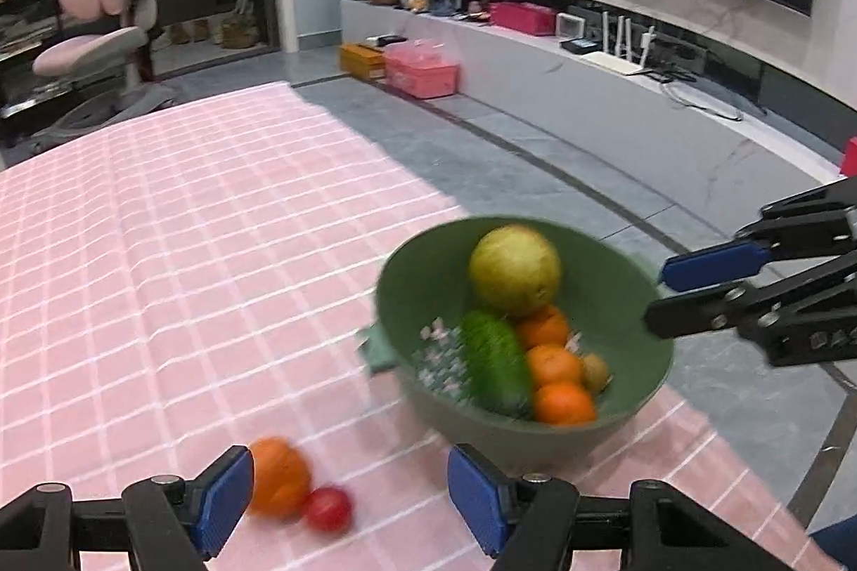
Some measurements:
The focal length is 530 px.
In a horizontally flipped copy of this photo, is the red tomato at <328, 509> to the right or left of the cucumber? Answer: right
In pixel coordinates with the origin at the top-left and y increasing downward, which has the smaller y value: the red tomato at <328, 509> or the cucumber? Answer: the cucumber
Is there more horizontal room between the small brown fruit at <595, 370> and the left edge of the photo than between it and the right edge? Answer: yes
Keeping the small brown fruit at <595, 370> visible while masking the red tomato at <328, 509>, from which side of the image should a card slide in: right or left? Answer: left
